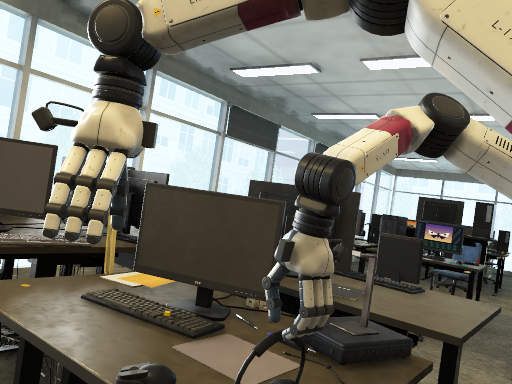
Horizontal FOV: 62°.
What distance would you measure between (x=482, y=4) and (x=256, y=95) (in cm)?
664.3

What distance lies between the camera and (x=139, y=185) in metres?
2.549

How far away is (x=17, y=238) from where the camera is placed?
155.5cm

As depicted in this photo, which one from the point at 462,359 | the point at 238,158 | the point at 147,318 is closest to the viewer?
the point at 147,318

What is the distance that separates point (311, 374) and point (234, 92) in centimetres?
598.2

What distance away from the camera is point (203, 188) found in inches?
1046.60

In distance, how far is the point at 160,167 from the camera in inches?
1173.98

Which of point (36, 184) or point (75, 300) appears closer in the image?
point (75, 300)

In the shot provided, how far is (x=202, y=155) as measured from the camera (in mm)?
27254

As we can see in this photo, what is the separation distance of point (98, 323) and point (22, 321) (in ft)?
0.588

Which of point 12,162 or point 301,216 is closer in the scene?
point 301,216

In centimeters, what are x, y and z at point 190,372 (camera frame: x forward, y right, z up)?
(89.8, -13.9, -38.4)

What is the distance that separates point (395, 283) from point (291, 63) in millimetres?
3696

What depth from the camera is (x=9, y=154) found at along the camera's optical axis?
1.778 meters

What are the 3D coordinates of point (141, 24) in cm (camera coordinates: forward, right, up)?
(48.9, -13.3, 19.4)

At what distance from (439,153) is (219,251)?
724 mm

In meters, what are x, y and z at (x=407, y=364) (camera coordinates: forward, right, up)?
(1.143, 0.410, -0.467)

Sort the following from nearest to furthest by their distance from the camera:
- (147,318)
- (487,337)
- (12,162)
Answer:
(147,318) → (12,162) → (487,337)

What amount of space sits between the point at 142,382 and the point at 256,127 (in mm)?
6551

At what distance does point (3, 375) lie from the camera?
2.257 metres

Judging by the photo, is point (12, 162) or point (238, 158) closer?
point (12, 162)

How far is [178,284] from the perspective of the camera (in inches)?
66.90

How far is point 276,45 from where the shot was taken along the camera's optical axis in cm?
455.4
